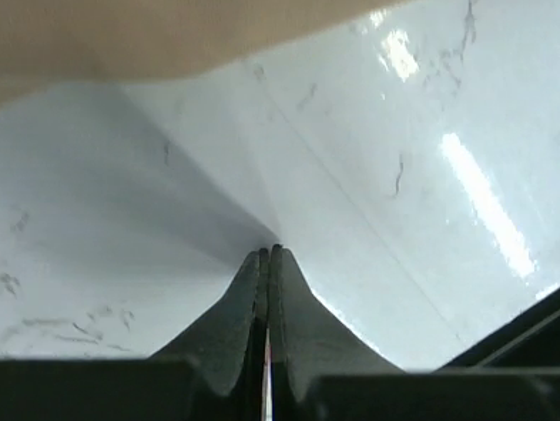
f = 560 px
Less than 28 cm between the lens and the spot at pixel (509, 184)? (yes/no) yes
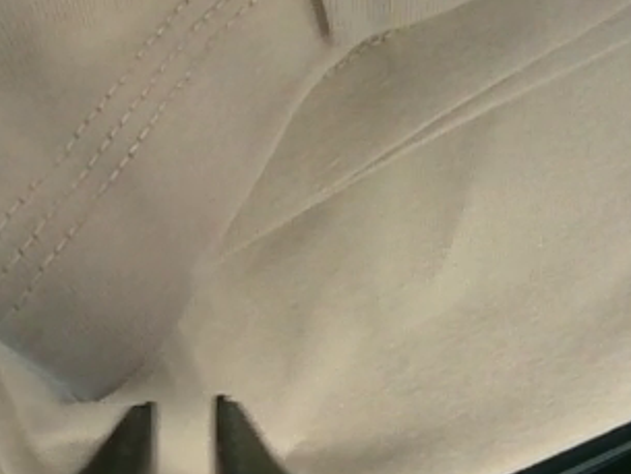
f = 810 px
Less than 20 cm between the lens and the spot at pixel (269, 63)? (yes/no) yes
